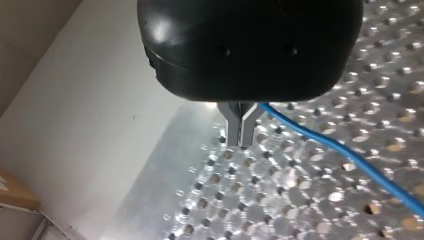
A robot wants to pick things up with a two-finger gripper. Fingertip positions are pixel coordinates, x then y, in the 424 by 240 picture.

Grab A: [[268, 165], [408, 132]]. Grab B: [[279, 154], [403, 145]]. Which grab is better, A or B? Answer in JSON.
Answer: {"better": "B", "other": "slips"}

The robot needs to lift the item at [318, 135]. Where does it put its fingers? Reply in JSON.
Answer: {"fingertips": [[273, 132], [409, 173]]}

